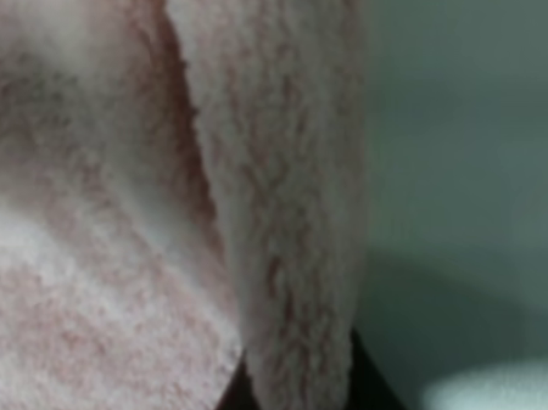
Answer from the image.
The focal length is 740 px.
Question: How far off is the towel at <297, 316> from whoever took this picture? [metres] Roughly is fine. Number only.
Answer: 0.10

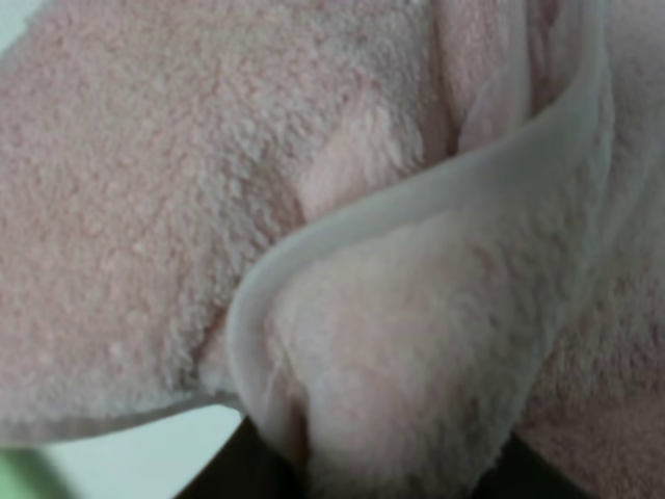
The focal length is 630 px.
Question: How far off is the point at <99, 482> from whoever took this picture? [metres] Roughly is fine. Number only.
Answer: 0.22

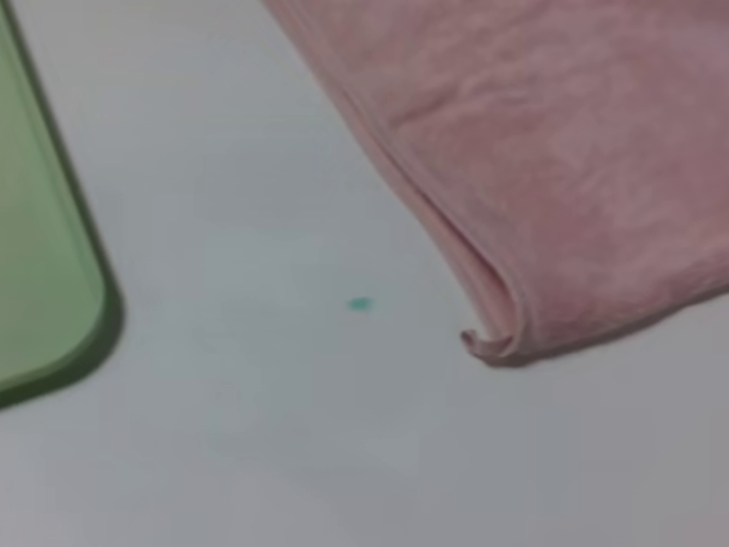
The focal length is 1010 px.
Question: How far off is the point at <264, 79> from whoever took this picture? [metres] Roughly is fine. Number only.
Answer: 0.47

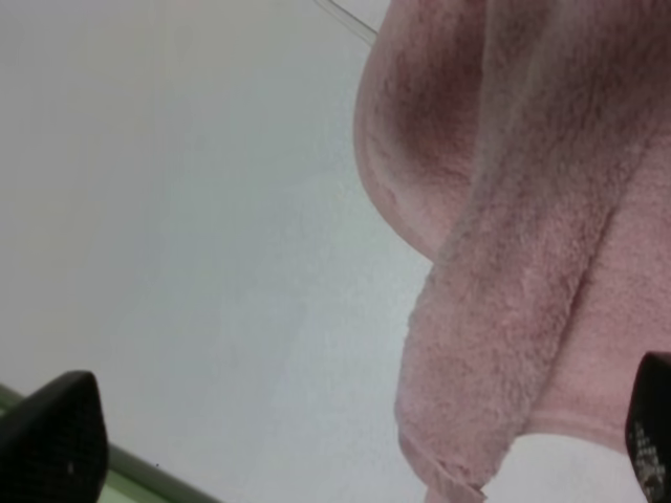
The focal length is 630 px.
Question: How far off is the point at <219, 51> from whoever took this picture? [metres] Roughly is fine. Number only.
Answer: 0.20

